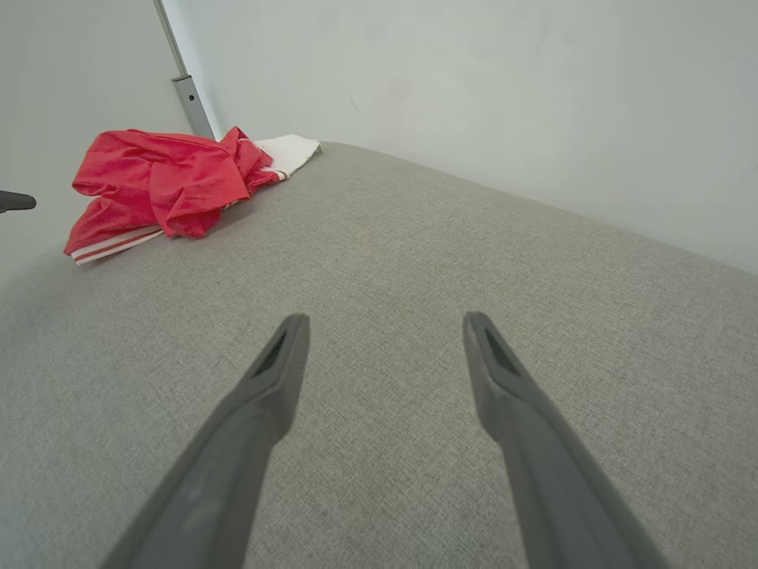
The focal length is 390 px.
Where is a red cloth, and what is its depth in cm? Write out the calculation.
Position in the image: (163, 178)
Edges: (83, 193), (262, 170)
Size in the image = sqrt((262 - 83)**2 + (193 - 170)**2) = 180 px
True size ~ 17.9 cm
Distance = focal length * true size / size in the image = 390 * 17.9 / 180 = 38.8 cm
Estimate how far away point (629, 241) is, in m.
0.32
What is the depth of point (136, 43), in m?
0.78
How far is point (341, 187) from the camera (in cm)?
40.5
